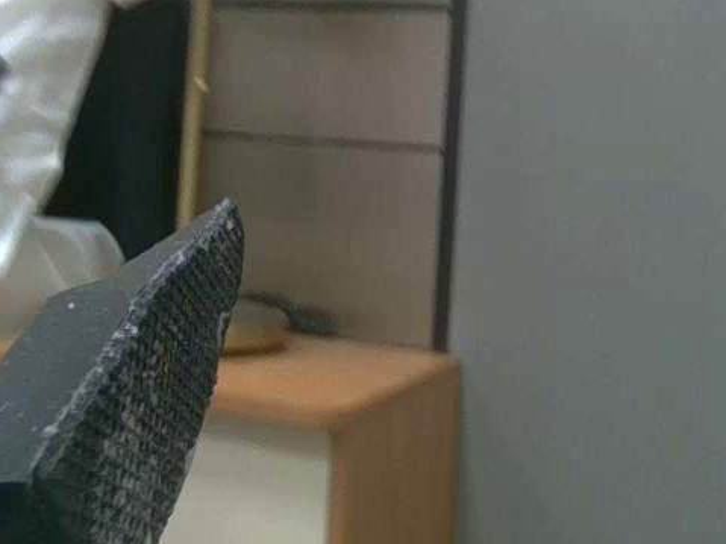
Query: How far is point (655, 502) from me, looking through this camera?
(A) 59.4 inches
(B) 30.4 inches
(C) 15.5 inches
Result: (B)
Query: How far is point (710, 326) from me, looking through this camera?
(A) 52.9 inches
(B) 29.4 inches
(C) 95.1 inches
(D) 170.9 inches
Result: (B)
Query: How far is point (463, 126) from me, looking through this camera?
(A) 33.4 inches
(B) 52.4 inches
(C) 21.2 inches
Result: (A)
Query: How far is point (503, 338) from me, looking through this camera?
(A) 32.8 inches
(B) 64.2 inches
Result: (A)
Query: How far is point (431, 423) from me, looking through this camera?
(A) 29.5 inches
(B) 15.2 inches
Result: (A)
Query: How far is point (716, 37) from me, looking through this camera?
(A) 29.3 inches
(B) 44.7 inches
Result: (A)
